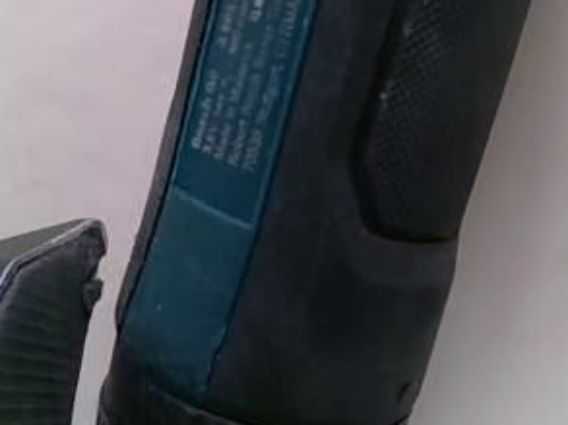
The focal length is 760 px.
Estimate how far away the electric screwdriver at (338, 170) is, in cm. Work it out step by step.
True span ≈ 3.4 cm
Edge pixels: (168, 120), (464, 208)
Apparent span = √((464 - 168)² + (208 - 120)²) = 309 px
Distance = focal length · true span / apparent span = 760 · 3.4 / 309 = 8.4 cm
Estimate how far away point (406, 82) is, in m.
0.08
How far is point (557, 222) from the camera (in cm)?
10.5
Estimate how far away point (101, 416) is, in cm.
9.4
